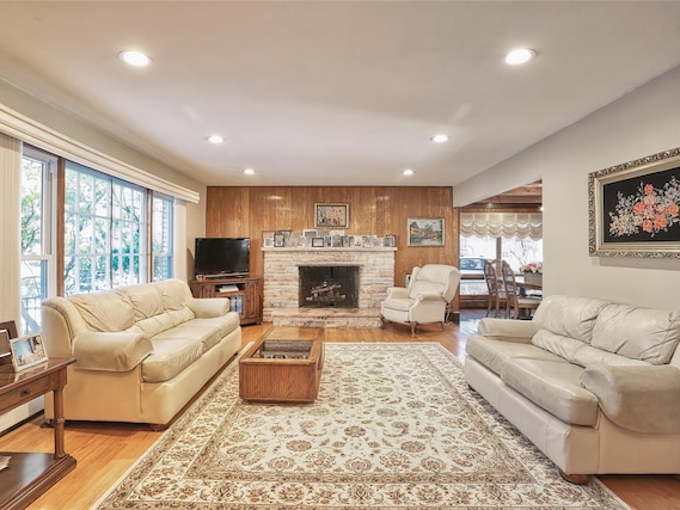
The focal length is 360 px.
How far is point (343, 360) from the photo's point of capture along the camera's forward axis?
13.5ft

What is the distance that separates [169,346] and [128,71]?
6.68 feet

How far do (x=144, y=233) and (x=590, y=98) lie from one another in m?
4.98

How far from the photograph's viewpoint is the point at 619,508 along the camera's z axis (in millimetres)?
1821

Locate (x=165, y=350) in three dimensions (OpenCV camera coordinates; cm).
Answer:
(-136, 74, 276)

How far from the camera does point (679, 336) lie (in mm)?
2090

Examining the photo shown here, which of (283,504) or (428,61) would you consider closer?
(283,504)

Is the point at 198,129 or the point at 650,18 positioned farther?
the point at 198,129

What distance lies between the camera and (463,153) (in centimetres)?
437

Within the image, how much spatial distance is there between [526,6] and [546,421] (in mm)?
2196

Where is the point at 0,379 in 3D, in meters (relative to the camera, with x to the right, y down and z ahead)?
(-1.70, 0.62, 1.76)

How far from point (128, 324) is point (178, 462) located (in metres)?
1.47

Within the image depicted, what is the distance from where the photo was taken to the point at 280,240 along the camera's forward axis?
6521mm

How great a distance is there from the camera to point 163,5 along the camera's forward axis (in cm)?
167

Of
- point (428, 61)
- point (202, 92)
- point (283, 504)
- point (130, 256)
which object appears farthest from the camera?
point (130, 256)

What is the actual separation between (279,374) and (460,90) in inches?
101

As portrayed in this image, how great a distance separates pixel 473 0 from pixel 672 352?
219cm

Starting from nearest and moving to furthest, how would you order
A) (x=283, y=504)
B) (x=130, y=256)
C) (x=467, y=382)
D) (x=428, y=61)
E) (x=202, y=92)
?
1. (x=283, y=504)
2. (x=428, y=61)
3. (x=202, y=92)
4. (x=467, y=382)
5. (x=130, y=256)

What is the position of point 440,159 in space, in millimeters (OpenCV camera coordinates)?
(1284, -1228, 4660)

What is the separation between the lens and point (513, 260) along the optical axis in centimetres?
795

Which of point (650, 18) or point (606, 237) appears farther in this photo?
point (606, 237)

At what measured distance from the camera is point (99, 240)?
3.83 m

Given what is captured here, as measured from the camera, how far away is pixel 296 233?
664cm
